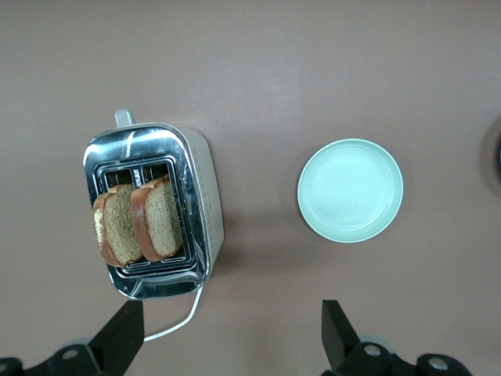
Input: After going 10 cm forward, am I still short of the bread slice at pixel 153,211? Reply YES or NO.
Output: YES
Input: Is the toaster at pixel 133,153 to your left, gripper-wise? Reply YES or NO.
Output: YES
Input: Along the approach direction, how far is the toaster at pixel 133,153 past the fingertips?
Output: Roughly 25.1 cm.
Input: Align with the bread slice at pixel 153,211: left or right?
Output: Left, that's it.
